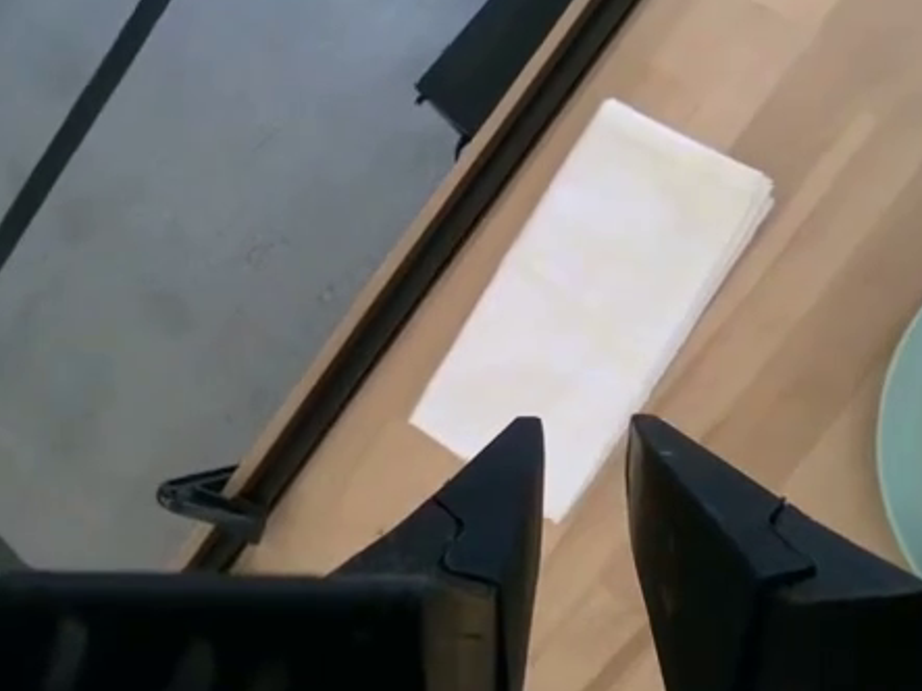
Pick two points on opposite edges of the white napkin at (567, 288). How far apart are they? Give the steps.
True size: about 12.2 cm
Opposite edges: (508, 250), (673, 358)
Apparent size = sqrt((673 - 508)^2 + (358 - 250)^2) = 197 px
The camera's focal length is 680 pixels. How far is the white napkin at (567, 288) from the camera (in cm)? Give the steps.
Distance from the camera = focal length * true size / apparent size = 680 * 12.2 / 197 = 42.1 cm
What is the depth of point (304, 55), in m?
1.404
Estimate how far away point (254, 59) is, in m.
1.429
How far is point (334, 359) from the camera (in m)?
0.446
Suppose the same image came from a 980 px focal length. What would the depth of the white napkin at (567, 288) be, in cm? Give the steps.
Distance from the camera = focal length * true size / apparent size = 980 * 12.2 / 197 = 60.7 cm
